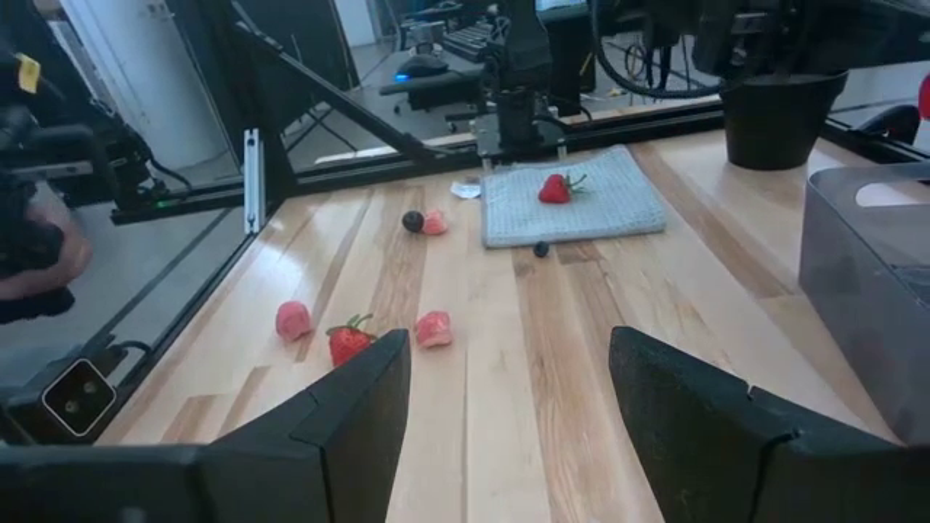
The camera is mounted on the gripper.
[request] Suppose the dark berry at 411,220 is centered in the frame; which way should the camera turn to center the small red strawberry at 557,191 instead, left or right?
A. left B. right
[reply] B.
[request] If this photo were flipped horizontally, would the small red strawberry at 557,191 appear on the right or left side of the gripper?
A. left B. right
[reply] A.
